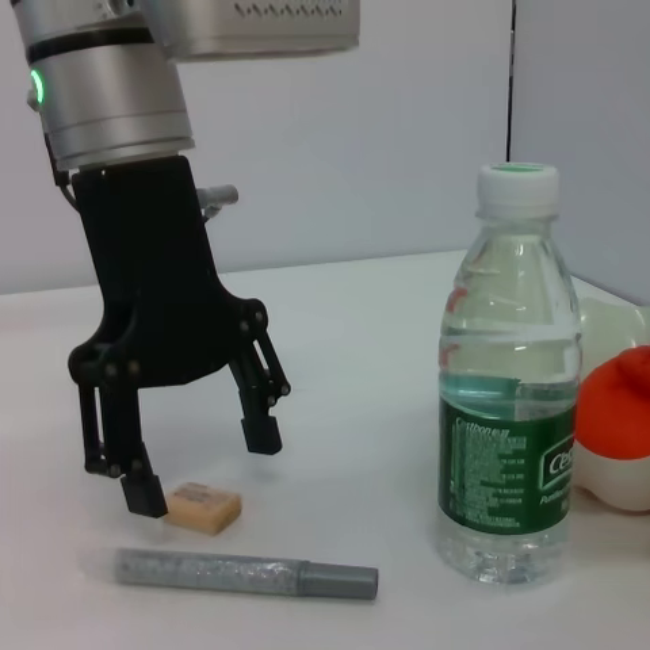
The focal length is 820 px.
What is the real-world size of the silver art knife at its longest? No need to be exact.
11 centimetres
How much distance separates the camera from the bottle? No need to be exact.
33 centimetres
